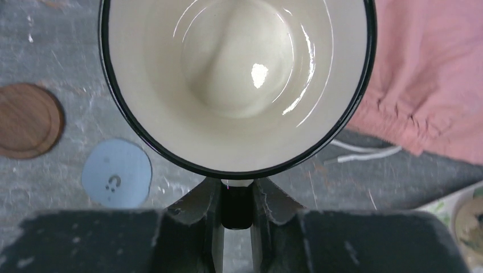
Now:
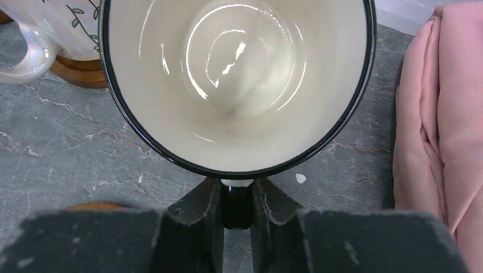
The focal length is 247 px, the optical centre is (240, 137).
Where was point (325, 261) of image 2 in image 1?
on the gripper
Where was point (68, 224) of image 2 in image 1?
on the gripper
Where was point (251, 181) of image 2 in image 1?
on the gripper
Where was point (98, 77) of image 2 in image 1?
out of view
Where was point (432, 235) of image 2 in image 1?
on the gripper
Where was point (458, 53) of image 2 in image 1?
out of view
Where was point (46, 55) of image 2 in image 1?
out of view
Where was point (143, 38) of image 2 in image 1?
out of view
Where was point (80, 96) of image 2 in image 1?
out of view
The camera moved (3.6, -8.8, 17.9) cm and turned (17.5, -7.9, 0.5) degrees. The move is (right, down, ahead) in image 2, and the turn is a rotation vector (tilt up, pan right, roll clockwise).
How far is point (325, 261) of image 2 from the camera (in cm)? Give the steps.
In image 1: it moves with the camera, so can't triangulate
Depth by eye ≈ 3.0 cm
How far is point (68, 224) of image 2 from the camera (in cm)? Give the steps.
In image 1: it moves with the camera, so can't triangulate
Depth by eye ≈ 3.3 cm
